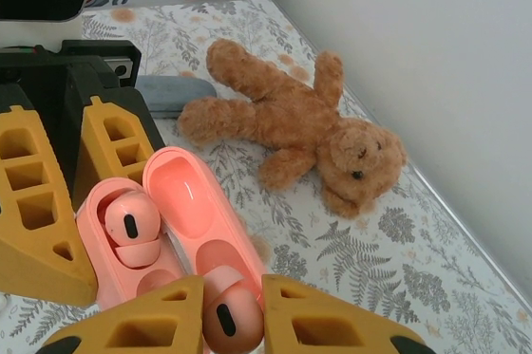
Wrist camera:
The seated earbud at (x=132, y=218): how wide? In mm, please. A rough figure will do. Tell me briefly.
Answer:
I'd put it at 14 mm.
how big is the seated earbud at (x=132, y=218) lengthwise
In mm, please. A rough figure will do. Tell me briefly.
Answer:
I make the seated earbud at (x=132, y=218) about 22 mm.
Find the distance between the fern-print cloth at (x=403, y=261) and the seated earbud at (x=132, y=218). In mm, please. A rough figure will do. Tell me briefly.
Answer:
Approximately 498 mm.
